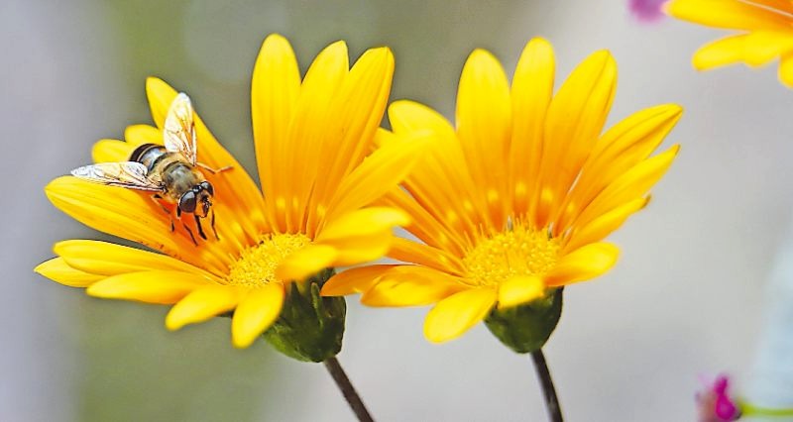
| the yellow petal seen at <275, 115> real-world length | 2.4 centimeters |
